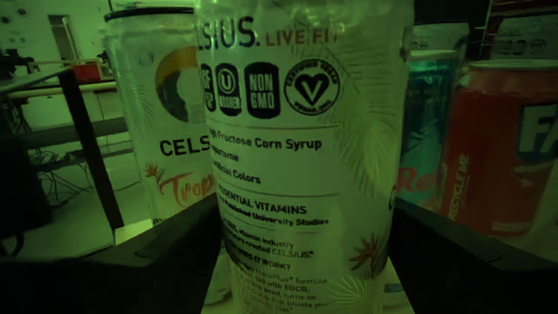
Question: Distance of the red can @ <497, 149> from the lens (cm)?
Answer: 17.2

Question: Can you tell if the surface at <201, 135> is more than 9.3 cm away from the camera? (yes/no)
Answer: yes

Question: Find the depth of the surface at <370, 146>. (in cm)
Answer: 6.6

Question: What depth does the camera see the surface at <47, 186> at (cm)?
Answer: 194.2

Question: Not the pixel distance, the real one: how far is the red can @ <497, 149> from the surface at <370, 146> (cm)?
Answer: 15.5

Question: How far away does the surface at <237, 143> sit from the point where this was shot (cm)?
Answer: 6.7

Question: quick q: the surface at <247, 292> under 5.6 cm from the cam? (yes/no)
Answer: no

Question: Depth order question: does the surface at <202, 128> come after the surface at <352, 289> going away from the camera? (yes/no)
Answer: yes

